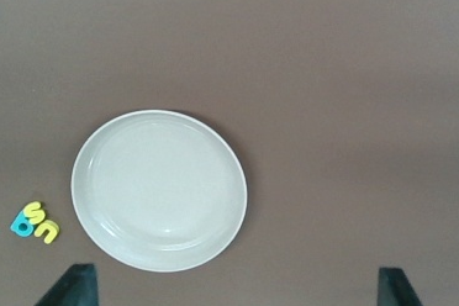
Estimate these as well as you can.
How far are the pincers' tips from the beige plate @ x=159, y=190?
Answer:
about 41.3 cm
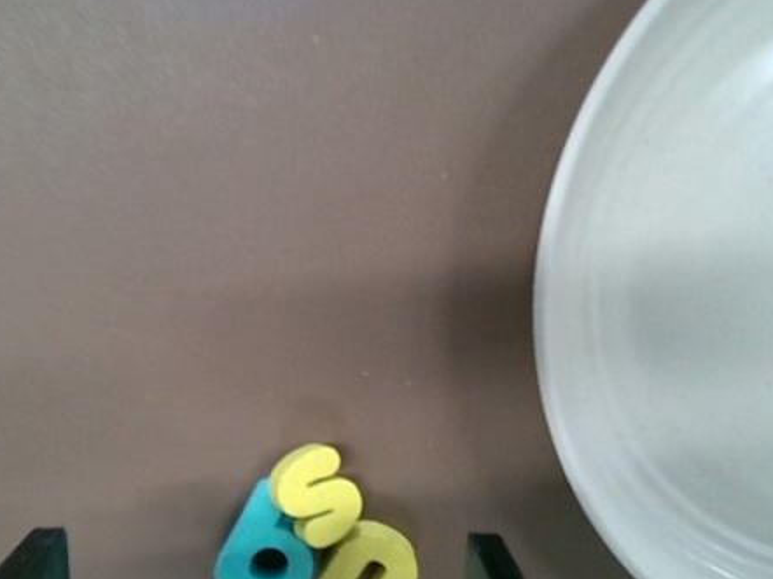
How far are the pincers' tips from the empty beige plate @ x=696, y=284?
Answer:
about 12.2 cm
